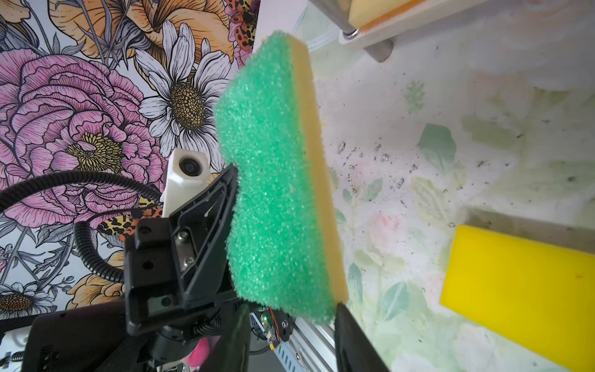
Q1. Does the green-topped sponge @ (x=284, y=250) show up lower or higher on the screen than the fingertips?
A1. higher

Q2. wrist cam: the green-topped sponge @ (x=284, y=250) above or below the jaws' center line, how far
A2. 0.9 inches up

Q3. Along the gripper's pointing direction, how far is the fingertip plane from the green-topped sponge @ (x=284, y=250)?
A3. 0.5 inches

